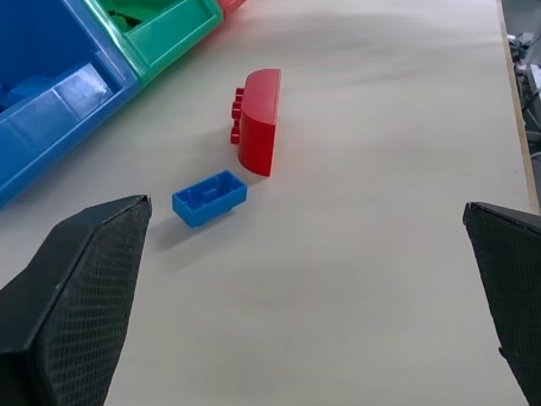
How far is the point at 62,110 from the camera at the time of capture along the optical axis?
205 millimetres

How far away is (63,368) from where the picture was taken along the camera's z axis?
0.06 meters

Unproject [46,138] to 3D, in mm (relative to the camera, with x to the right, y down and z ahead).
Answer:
(-94, -27, 196)

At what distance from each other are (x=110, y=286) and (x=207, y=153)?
0.610ft

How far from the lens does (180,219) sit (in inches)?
8.64

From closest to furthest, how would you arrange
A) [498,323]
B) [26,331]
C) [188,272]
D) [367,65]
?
[26,331] < [498,323] < [188,272] < [367,65]

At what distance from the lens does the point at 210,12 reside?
317mm

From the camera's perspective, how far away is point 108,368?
0.08m

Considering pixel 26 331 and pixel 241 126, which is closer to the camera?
pixel 26 331

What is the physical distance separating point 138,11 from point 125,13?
16mm

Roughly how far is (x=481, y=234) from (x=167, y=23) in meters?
0.24

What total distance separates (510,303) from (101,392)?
0.07m

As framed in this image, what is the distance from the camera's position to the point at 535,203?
25.0cm

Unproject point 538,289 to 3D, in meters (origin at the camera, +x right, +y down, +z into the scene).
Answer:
(0.043, 0.014, 0.075)

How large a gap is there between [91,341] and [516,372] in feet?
0.23

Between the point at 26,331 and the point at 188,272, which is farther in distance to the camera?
the point at 188,272

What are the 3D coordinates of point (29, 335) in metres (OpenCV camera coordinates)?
(-0.029, 0.016, 0.057)

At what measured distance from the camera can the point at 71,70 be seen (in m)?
0.22

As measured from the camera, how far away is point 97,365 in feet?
0.24

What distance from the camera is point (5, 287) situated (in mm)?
64

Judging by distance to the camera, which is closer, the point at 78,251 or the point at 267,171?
the point at 78,251

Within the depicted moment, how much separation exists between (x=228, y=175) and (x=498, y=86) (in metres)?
0.25

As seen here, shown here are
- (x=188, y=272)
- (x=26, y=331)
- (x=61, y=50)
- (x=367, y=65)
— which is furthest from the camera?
(x=367, y=65)
